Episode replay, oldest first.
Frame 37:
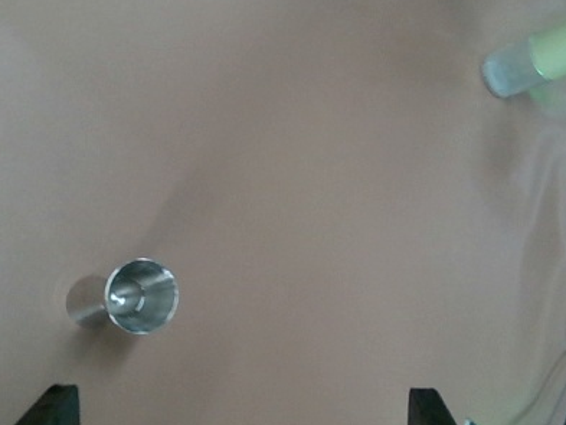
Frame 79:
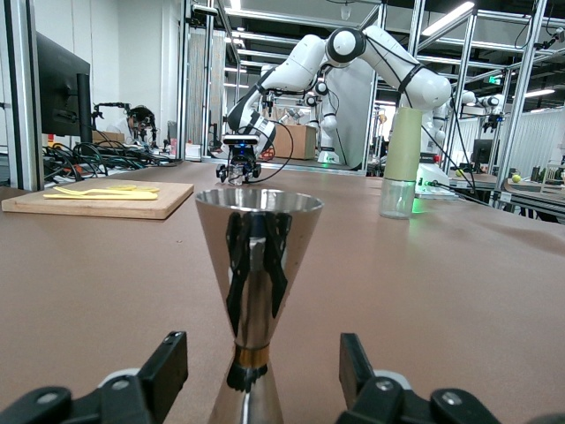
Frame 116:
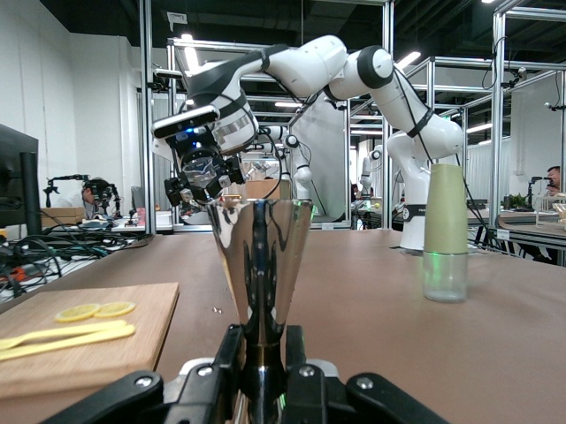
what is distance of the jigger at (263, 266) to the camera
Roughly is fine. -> 11 cm
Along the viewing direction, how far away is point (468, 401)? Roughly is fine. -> 30 cm
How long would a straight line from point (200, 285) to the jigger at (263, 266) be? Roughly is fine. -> 63 cm
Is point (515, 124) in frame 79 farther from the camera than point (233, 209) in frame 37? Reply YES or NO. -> YES
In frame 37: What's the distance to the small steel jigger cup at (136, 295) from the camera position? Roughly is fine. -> 38 cm
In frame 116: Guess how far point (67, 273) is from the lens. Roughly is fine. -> 82 cm
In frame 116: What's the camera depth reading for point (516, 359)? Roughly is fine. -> 37 cm
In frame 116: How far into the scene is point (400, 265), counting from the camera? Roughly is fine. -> 88 cm
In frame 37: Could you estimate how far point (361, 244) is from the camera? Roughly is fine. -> 63 cm
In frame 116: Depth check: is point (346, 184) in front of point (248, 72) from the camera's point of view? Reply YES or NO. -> NO
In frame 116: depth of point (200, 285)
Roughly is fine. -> 70 cm
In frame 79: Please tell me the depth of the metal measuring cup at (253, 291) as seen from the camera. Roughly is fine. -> 12 cm
